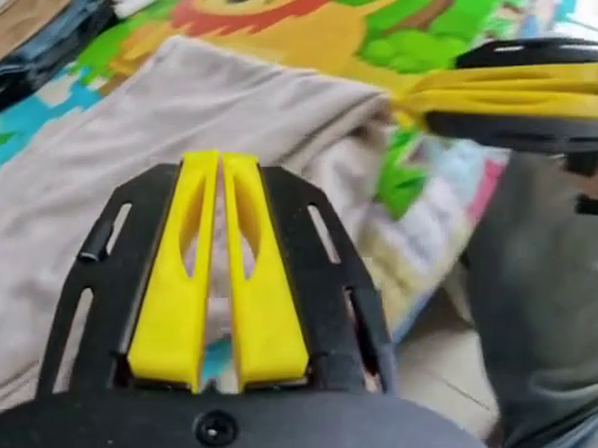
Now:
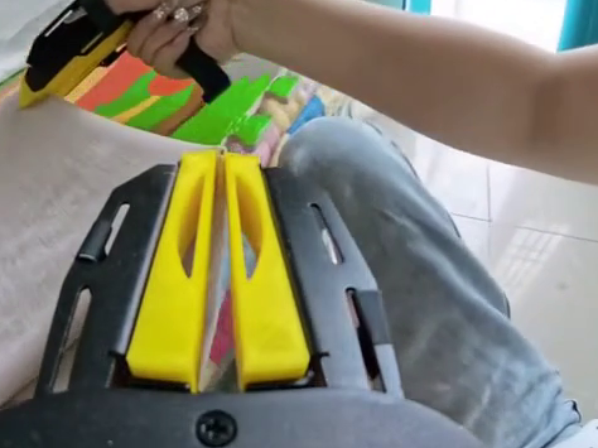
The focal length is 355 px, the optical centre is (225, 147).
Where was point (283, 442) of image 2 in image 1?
on the gripper
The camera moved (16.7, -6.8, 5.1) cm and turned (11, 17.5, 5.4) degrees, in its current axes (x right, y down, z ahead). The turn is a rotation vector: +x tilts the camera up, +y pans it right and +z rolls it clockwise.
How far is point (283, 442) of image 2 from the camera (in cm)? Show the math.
In image 1: it moves with the camera, so can't triangulate
Depth by eye ≈ 4.3 cm
